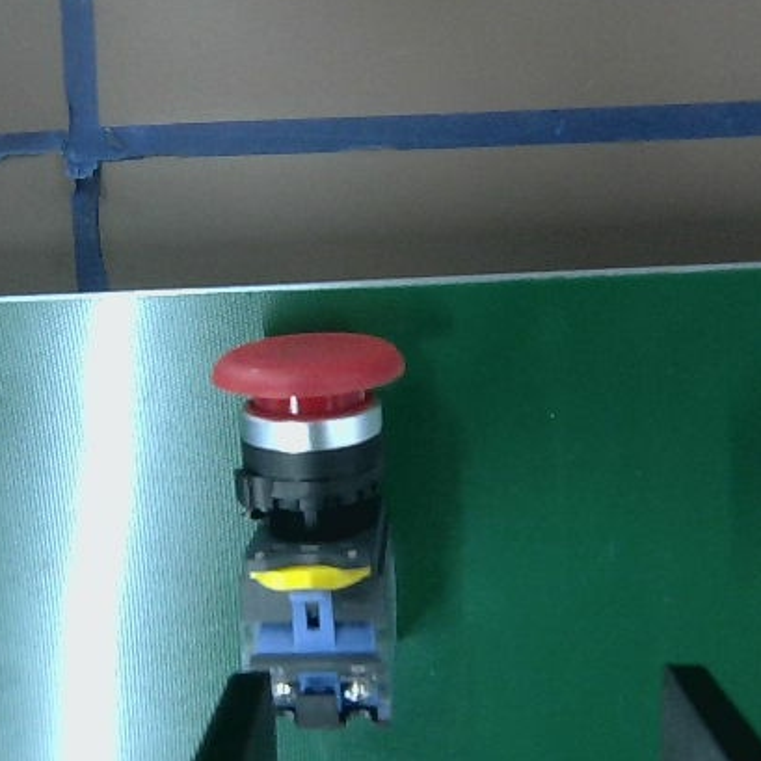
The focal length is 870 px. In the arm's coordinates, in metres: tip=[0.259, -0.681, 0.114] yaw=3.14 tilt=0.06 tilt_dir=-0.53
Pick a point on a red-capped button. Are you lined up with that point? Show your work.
Red-capped button: at (307, 374)
Spot straight below the gripper: (461, 617)
Offset right in the image ~ -0.030 m
Offset up in the image ~ 0.060 m
Image right, in the arm's axes = (cos(yaw), sin(yaw)) = (cos(3.14), sin(3.14)) = (-1.000, 0.002)
Image up, in the arm's axes = (-sin(yaw), cos(yaw)) = (-0.002, -1.000)
Move = offset right * image right + offset up * image up = -0.030 * (-1.000, 0.002) + 0.060 * (-0.002, -1.000) = (0.030, -0.060) m
Target = tip + move = (0.259, -0.681) + (0.030, -0.060) = (0.289, -0.741) m
Length of the move = sqrt(0.030**2 + (-0.060)**2) = 0.067 m
Lined up (within 0.02 m)? 0.067 >= 0.02, so no
